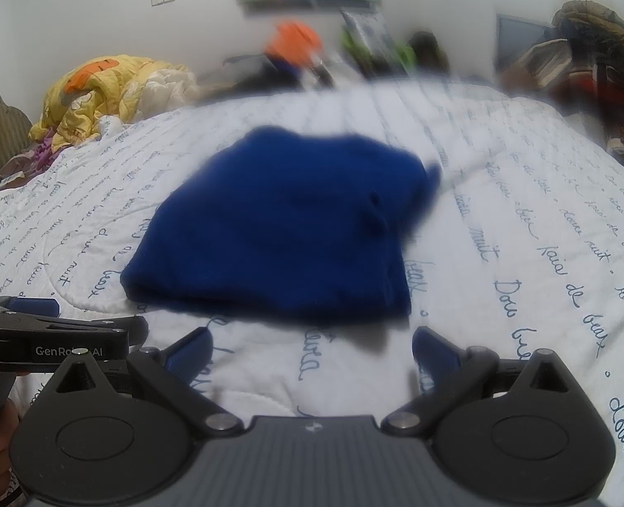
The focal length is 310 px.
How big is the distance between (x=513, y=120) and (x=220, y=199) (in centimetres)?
61.7

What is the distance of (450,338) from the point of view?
168 mm

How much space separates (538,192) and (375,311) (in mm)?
280

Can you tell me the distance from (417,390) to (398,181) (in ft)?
0.54

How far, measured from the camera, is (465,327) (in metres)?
0.17

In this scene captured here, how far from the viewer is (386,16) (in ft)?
6.83

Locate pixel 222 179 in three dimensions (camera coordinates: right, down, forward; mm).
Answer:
(-80, -67, 266)

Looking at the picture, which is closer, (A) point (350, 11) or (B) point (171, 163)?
(B) point (171, 163)

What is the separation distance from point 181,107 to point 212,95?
0.10 metres

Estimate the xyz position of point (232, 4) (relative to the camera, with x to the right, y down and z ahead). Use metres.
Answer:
(-0.578, -1.810, 1.655)

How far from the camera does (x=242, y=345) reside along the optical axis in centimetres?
17.8

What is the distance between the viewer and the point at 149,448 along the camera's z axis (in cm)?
4.3

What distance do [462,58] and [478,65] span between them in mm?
187

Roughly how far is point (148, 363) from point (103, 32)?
8.121 feet

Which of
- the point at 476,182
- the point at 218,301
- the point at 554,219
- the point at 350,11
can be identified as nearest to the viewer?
the point at 218,301

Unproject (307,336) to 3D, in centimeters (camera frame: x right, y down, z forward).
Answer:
(-0.3, 4.9, 18.1)

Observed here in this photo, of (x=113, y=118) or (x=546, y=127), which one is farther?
(x=113, y=118)

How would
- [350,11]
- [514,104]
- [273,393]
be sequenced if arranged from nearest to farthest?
[273,393]
[514,104]
[350,11]

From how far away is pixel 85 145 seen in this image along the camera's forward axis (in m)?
0.67

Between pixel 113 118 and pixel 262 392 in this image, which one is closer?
pixel 262 392

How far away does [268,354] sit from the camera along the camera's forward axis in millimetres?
172

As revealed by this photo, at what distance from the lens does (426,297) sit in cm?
19.6

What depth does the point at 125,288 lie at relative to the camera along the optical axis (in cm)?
20.7
